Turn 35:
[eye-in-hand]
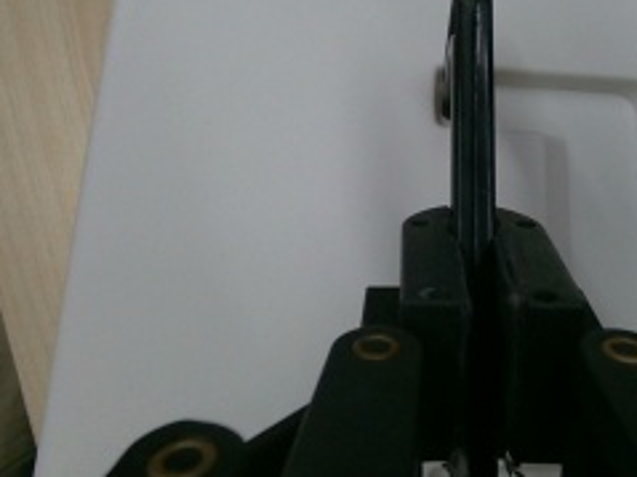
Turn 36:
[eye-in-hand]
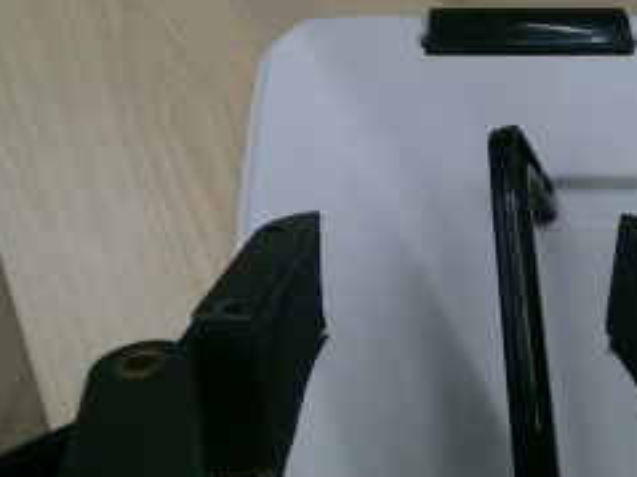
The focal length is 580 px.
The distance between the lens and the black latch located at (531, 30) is 18 cm.
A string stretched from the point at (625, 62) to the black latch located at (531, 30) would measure 3 cm.
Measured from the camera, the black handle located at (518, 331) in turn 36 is 12 cm away.
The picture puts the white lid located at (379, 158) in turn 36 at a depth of 18 cm.
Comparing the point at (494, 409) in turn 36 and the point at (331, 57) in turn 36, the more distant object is the point at (331, 57) in turn 36.
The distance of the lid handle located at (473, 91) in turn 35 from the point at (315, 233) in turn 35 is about 7 cm.
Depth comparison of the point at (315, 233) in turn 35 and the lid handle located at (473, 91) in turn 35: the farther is the point at (315, 233) in turn 35.
